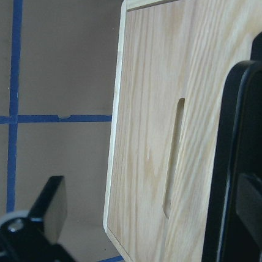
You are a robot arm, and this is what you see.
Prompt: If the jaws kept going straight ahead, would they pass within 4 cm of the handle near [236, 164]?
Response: No

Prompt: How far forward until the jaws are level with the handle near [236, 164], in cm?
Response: 1.4 cm or so.

